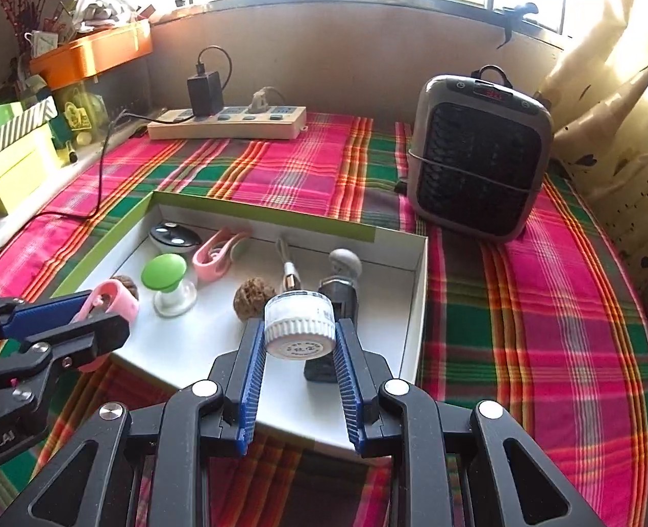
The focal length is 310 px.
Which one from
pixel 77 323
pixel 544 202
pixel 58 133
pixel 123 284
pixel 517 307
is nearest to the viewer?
pixel 77 323

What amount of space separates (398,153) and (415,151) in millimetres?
146

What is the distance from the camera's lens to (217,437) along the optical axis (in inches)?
2.54

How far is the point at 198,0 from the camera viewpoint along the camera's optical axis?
0.416 meters

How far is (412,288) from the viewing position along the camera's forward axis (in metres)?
0.222

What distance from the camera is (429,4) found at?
35.0 cm

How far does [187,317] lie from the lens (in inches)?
7.96

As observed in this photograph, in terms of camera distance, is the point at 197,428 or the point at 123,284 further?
the point at 123,284

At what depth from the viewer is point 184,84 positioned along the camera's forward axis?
53.1 cm

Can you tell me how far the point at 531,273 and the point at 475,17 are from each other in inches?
16.11

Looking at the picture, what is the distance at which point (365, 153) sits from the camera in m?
0.378

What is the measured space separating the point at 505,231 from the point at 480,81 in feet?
0.404

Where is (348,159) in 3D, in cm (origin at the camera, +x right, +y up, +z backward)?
(3.1, 12.6, -36.6)

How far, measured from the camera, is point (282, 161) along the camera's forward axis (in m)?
0.354

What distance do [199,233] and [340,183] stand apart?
153mm

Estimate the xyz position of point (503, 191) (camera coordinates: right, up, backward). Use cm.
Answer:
(14.4, 5.5, -21.7)

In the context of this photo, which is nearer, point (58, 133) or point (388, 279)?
point (388, 279)

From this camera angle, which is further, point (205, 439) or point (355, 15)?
point (355, 15)

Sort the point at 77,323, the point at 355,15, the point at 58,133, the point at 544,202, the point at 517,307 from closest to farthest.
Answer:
the point at 77,323 → the point at 517,307 → the point at 544,202 → the point at 355,15 → the point at 58,133

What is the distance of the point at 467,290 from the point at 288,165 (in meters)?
0.237

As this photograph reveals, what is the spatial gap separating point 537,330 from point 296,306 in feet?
0.650

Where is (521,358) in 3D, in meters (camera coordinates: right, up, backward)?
(0.140, -0.067, -0.183)

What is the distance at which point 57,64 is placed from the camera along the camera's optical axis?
326mm
